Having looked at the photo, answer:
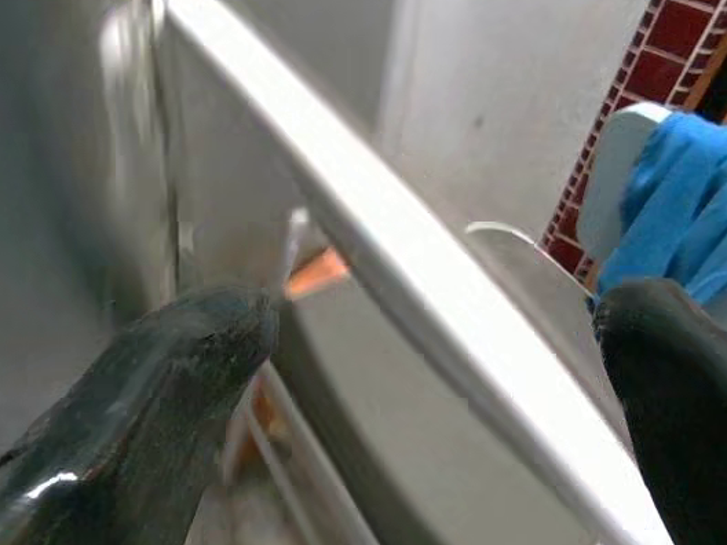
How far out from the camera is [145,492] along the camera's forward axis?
2.57 inches

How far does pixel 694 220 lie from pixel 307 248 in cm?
37.7

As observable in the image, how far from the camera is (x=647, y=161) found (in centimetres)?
50.5

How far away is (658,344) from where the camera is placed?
81 millimetres

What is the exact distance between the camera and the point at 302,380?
535mm

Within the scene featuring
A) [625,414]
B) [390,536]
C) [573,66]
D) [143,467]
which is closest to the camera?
[143,467]

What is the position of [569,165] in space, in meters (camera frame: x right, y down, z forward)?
(0.270, -0.140, 0.715)

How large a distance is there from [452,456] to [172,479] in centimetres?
46.0

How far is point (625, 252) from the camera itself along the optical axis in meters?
0.54

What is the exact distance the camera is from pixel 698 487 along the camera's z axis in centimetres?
7.2

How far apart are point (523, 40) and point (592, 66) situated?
99mm

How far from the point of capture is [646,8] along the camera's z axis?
0.57 m

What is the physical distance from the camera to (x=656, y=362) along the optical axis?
81 mm

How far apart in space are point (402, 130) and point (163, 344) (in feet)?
2.75

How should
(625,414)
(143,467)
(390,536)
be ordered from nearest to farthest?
(143,467) < (625,414) < (390,536)

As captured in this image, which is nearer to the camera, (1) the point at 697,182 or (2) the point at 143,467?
(2) the point at 143,467

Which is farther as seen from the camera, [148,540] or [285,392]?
[285,392]

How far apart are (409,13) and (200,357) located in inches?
31.51

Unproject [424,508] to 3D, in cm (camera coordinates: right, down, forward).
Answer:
(5.1, 20.1, 46.1)

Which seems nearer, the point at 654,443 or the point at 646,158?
the point at 654,443

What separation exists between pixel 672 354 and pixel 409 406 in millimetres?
466

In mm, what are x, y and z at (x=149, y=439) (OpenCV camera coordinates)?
(-25, 20, 65)

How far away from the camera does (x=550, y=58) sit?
2.212 feet
